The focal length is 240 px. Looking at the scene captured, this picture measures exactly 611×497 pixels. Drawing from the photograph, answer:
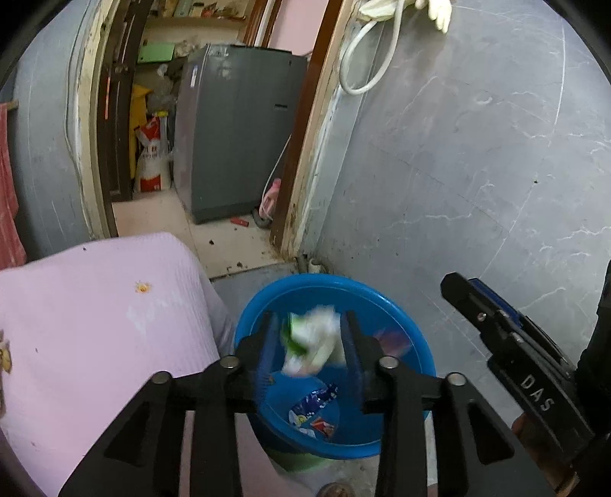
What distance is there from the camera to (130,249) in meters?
0.184

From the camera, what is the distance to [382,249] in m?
0.742

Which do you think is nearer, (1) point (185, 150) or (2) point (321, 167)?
(2) point (321, 167)

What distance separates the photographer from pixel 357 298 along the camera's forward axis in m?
0.371

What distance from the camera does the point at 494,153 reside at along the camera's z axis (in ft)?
1.242

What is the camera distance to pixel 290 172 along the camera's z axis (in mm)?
839

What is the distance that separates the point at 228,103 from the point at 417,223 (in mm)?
846

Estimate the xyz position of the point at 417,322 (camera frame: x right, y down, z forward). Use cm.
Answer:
(35.0, 20.3, 66.0)

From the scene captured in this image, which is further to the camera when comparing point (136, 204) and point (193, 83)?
point (136, 204)

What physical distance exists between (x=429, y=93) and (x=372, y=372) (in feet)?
2.310

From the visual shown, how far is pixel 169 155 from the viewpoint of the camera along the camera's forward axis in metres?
1.191

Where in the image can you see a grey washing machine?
(237, 137)

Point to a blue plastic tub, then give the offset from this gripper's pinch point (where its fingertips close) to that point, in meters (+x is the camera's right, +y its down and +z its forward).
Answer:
[416, 344], offset (0.166, 0.096, 0.179)

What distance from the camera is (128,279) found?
15.4cm

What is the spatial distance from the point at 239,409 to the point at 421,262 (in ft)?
2.180

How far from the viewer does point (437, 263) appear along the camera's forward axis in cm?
58.0

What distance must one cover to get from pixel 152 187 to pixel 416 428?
5.278ft

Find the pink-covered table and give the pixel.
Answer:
(96, 325)

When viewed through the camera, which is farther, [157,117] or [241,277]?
[157,117]

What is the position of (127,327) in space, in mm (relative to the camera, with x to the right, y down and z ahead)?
(-125, 49, 123)

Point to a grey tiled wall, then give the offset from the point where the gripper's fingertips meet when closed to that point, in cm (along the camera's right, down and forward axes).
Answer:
[477, 171], offset (41.6, -24.4, 29.9)
